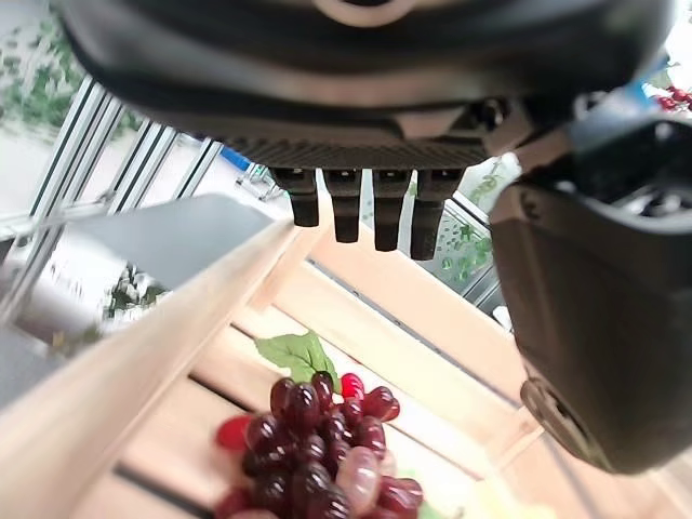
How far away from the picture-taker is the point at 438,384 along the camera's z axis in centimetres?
34.8

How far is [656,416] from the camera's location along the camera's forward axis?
0.269 feet

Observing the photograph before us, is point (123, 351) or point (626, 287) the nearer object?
point (626, 287)

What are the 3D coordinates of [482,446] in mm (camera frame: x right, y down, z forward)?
(134, 191, 361)

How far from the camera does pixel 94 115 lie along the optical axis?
2.386ft

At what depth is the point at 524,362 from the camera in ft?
0.362

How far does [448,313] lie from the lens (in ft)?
1.091

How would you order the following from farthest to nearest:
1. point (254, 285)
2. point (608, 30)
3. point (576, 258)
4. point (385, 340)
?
point (385, 340) → point (254, 285) → point (576, 258) → point (608, 30)

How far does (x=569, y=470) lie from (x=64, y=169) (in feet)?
3.416

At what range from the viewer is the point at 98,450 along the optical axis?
0.114m

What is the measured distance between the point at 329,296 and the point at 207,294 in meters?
0.186

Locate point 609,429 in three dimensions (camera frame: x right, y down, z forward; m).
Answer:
(0.069, 0.044, 0.091)

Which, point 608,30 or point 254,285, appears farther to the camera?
point 254,285

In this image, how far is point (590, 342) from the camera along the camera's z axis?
8.1cm

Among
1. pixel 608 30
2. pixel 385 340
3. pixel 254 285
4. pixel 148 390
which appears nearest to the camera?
pixel 608 30

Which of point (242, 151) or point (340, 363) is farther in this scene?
point (340, 363)

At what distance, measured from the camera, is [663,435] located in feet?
0.276

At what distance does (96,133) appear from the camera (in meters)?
0.756

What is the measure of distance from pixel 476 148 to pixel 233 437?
20.1cm

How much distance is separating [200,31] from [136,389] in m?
0.130

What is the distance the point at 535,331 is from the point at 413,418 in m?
0.267

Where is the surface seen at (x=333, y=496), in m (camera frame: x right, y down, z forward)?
(-0.012, 0.099, 0.144)
